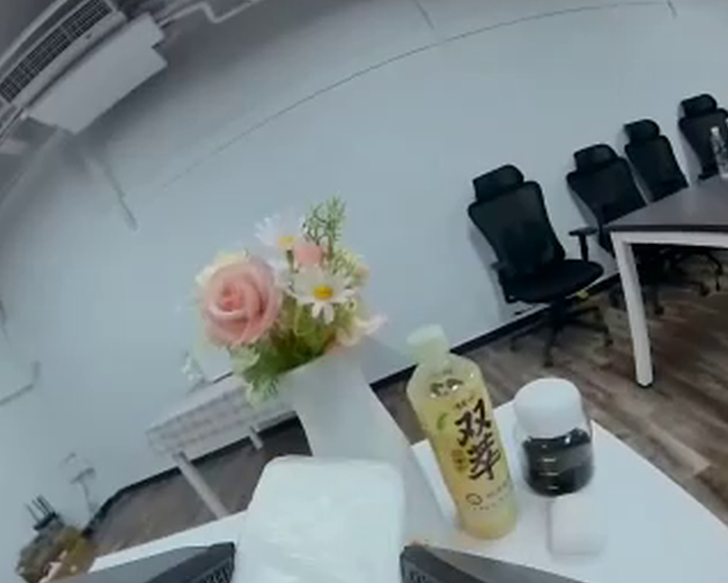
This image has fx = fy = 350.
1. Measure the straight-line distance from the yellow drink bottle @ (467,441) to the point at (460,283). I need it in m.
2.33
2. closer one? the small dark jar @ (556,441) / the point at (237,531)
small dark jar @ (556,441)
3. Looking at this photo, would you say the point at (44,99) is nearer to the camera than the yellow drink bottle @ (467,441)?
No.
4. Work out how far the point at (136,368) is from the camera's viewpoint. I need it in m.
2.37
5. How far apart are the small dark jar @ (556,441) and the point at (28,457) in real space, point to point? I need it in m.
3.48
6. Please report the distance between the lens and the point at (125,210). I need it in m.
2.28
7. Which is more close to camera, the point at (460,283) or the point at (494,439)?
point at (494,439)
